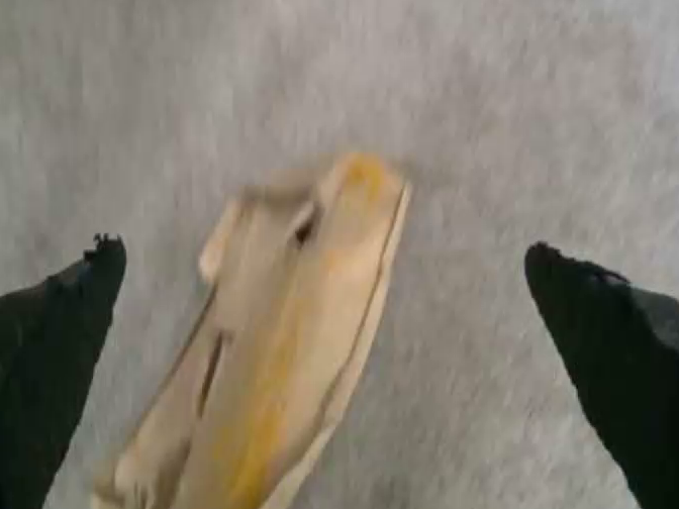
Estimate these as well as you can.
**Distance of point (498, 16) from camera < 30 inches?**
Yes

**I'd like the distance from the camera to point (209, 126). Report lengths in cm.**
25.2

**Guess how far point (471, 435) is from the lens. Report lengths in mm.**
249

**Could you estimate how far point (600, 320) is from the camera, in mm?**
105

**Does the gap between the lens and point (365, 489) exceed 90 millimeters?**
Yes

